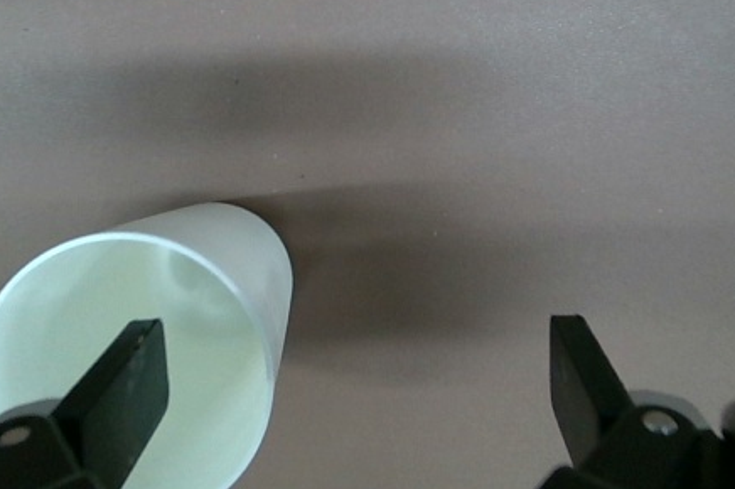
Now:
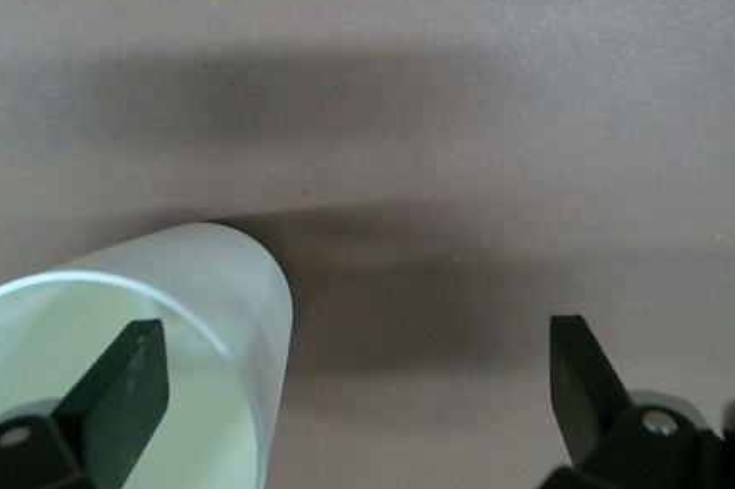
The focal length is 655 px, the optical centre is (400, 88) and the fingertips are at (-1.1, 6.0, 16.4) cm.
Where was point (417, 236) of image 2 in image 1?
[400, 213]
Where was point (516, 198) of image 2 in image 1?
[485, 179]
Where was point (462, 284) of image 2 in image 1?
[440, 254]
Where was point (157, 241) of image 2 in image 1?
[176, 218]
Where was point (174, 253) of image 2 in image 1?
[194, 224]
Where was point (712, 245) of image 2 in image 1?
[653, 219]
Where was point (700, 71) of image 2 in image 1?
[642, 69]
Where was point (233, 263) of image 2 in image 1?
[242, 234]
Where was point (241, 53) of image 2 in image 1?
[246, 55]
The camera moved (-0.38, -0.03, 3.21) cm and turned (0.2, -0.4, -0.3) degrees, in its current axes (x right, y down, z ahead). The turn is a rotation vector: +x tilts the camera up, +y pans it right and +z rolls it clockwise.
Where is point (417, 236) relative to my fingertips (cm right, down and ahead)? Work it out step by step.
Match in image 1: (400, 213)
Lens distortion: small
Without the rotation = (400, 213) rotated by (-0.2, 0.4, 0.3) degrees = (404, 215)
Disparity in y = 215 − 236 = -21 px
Pixels from centre = 215 − 88 = 127 px
Depth = (focal length × move down − pixels from centre × move ahead) ÷ disparity = (655 × (-0.03) − 127 × 3.21) ÷ (-21) = (-19.65 − 407.67) ÷ (-21) = -427.32 ÷ (-21) = 20.3 cm
Right of the camera = (x − centre x) × depth ÷ focal length = (417 − 400) × 20.3 ÷ 655 = 0.5 cm
Down from the camera = (y − centre y) × depth ÷ focal length = (236 − 88) × 20.3 ÷ 655 = 4.6 cm
From the fingertips = (right, down, depth) − fingertips = (0.5, 4.6, 20.3) − (-1.1, 6.0, 16.4) = (1.6, -1.4, 3.9) cm
If I closed now, would that point be between the fingertips? no
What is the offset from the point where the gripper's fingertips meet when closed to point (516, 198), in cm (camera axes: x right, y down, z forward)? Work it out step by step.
Match in image 1: (485, 179)
Lens distortion: small
Without the rotation = (485, 179) rotated by (-0.2, 0.4, 0.3) degrees = (489, 182)
Disparity in x = 489 − 516 = -27 px
Pixels from centre = 489 − 400 = 89 px
Depth = (focal length × move right − pixels from centre × move ahead) ÷ disparity = (655 × (-0.38) − 89 × 3.21) ÷ (-27) = (-248.9 − 285.69) ÷ (-27) = -534.59 ÷ (-27) = 19.8 cm
Right of the camera = (x − centre x) × depth ÷ focal length = (516 − 400) × 19.8 ÷ 655 = 3.5 cm
Down from the camera = (y − centre y) × depth ÷ focal length = (198 − 88) × 19.8 ÷ 655 = 3.3 cm
From the fingertips = (right, down, depth) − fingertips = (3.5, 3.3, 19.8) − (-1.1, 6.0, 16.4) = (4.6, -2.7, 3.4) cm
If I closed now, would that point be between the fingertips? no
